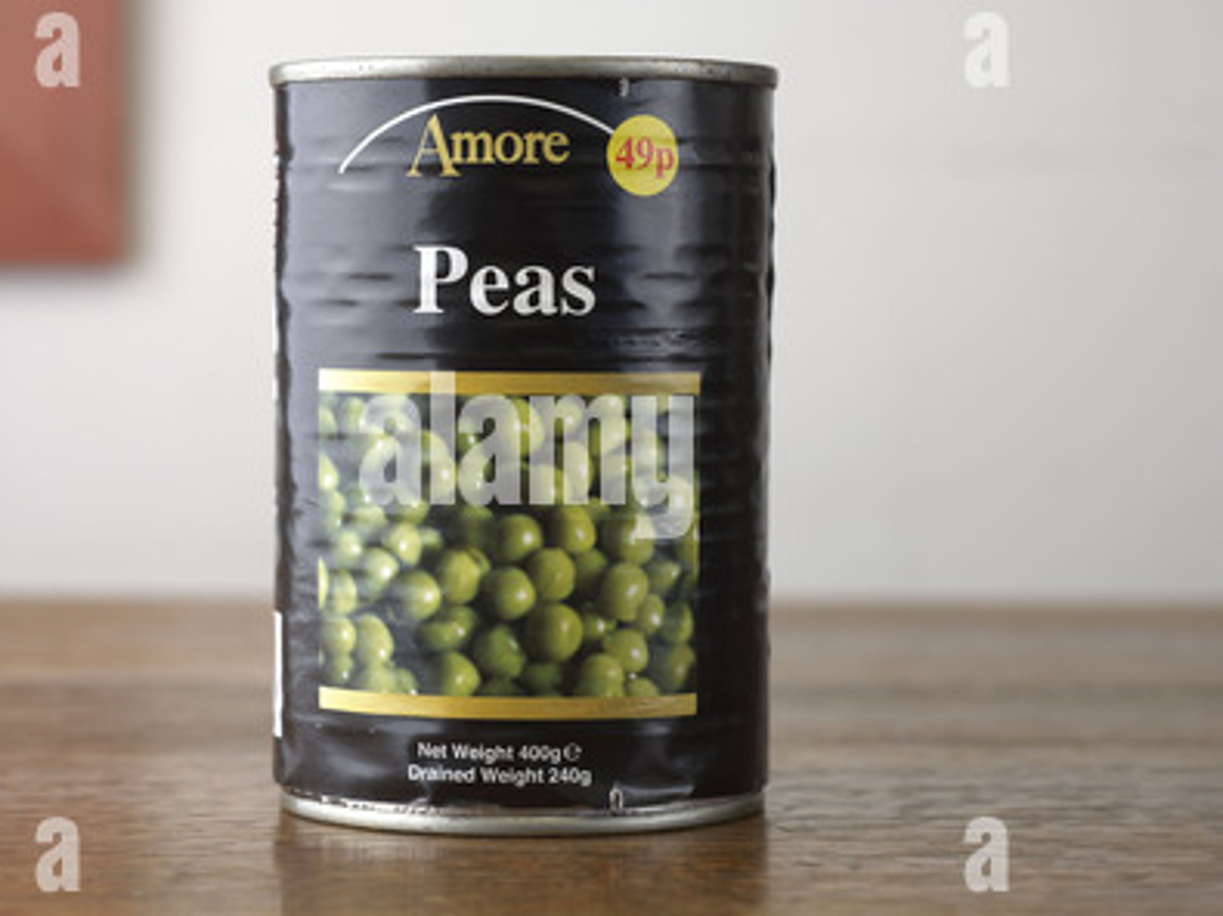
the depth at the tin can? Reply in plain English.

51 centimeters.

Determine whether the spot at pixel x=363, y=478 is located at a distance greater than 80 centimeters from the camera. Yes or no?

No.

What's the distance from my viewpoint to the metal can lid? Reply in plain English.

The metal can lid sits about 51 centimeters away.

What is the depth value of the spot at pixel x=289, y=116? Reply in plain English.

I'd estimate 53 centimeters.

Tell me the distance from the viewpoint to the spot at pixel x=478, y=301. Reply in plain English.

Roughly 51 centimeters from the viewpoint.

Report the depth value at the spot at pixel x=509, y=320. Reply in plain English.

51 centimeters from the camera.

